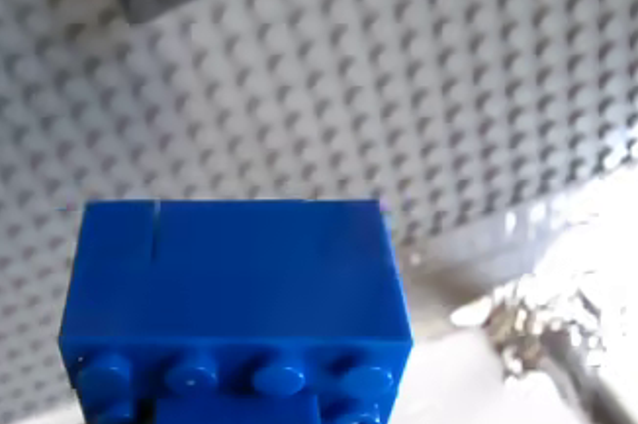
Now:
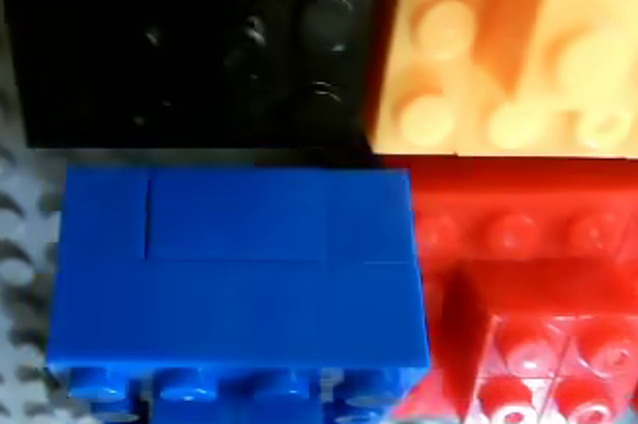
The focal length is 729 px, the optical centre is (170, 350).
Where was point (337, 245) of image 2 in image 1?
moved
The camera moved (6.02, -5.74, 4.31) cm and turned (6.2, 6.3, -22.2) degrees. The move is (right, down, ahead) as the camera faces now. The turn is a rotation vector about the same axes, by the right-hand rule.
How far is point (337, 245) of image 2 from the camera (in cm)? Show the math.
In image 1: it moved, so can't triangulate
Depth ≈ 7.0 cm
